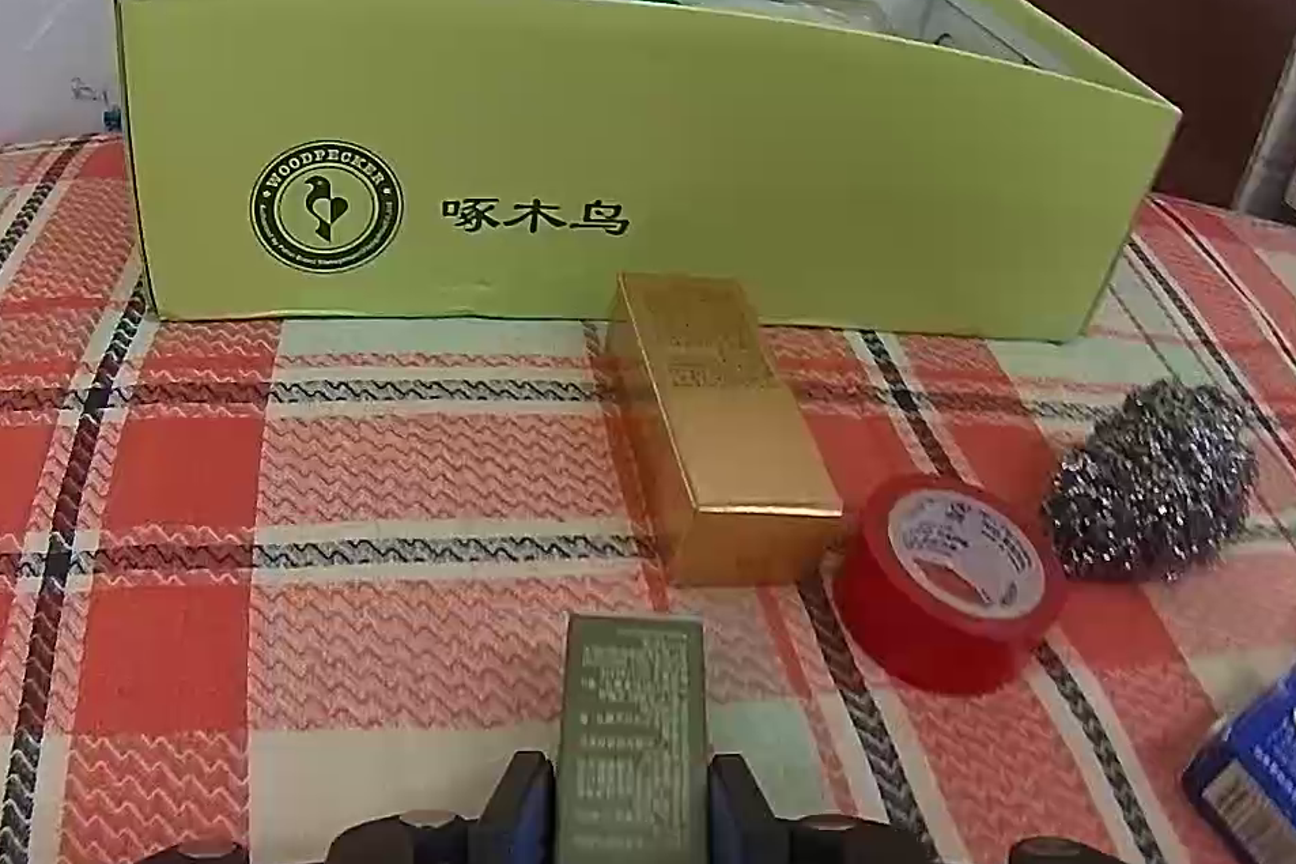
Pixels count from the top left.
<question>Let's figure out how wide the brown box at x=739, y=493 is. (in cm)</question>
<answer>Around 3.5 cm</answer>
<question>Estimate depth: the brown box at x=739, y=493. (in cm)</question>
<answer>Around 19.1 cm</answer>
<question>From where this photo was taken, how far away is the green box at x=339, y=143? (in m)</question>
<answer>Around 0.208 m</answer>
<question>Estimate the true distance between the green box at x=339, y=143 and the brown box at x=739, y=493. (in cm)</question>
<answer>Around 11.8 cm</answer>
